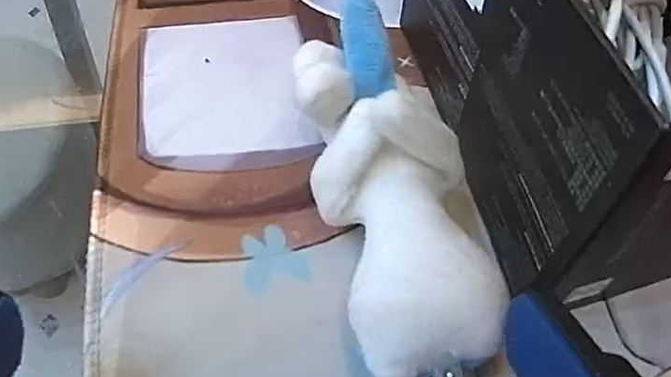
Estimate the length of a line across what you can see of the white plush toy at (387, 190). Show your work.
Real size: about 3.9 cm
Edge pixels: (320, 214), (462, 165)
Size in pixels = sqrt((462 - 320)^2 + (214 - 165)^2) = 150 px
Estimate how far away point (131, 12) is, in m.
0.215
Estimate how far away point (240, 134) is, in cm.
17.2
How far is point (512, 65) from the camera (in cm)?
12.4
